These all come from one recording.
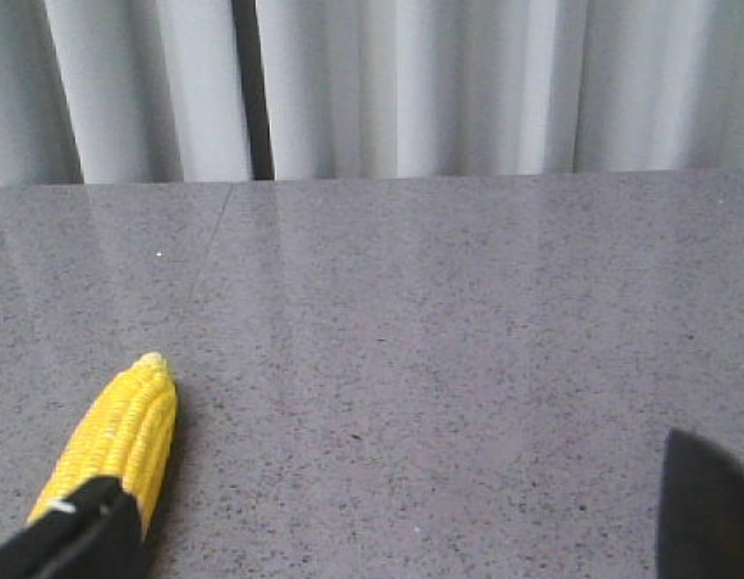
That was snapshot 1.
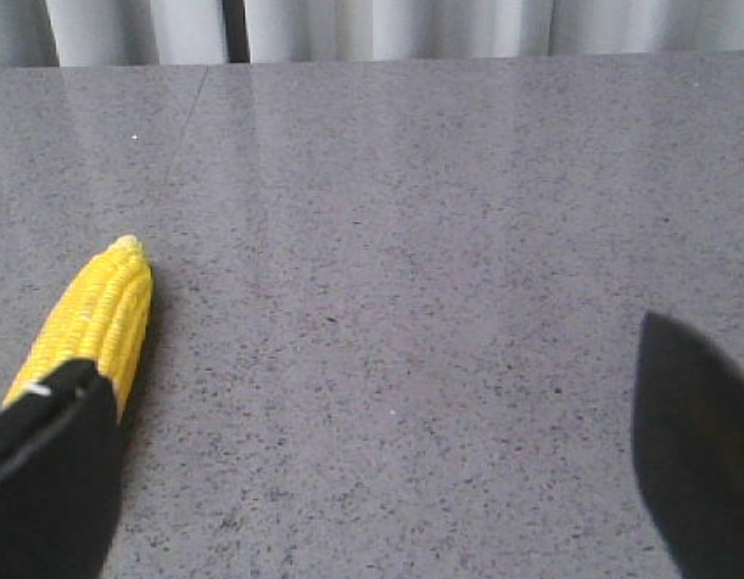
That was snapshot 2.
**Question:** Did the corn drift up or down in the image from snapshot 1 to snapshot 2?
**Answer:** Up

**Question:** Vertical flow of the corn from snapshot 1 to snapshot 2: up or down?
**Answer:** Up

